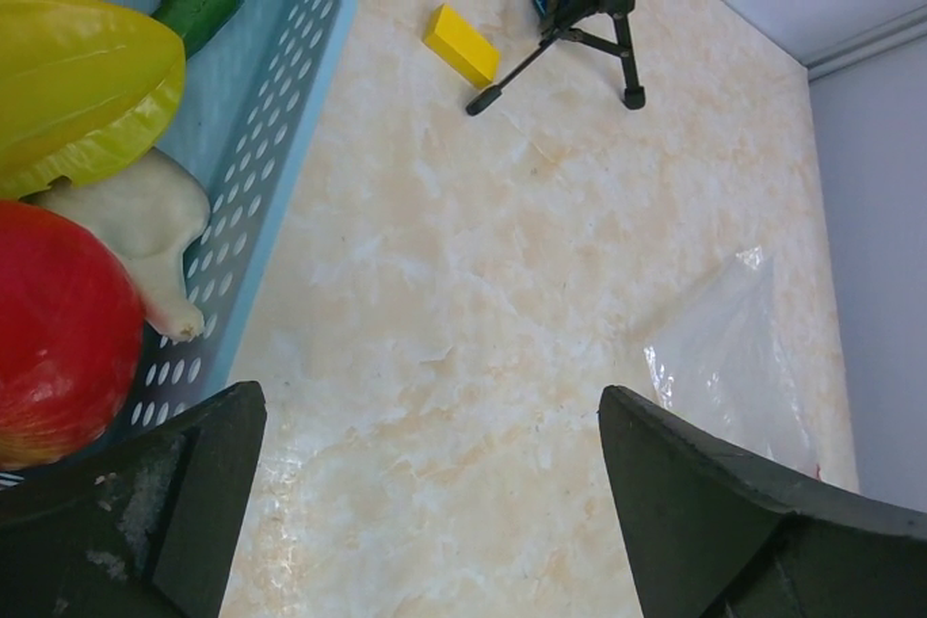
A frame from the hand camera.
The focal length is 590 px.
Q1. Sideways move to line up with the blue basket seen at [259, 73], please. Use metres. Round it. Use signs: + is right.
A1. -0.08

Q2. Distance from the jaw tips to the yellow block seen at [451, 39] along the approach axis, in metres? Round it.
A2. 0.28

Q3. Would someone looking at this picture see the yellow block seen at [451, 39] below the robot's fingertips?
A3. no

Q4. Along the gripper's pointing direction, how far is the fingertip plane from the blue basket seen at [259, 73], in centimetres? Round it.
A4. 18

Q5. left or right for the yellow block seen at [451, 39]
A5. right

